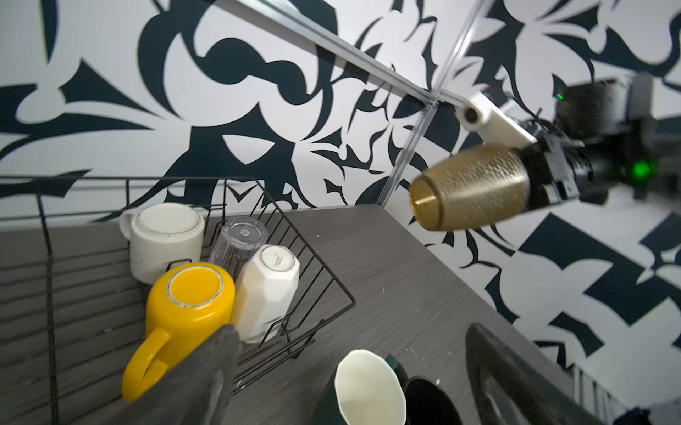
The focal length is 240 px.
Question: Distance check: which is farther from the gripper's fingertips, the dish rack at pixel (72,294) or the yellow mug at pixel (190,301)?
Answer: dish rack

Question: Does the claw lie to the right of the white mug at pixel (161,229) here?
Answer: Yes

Question: Tell me if the white mug at pixel (161,229) is up or down from the dish rack at pixel (72,294) in this photo.
Answer: up

Question: Would 9 centimetres of travel straight ahead put the fingertips further forward than the white mug at pixel (161,229)?
Answer: No

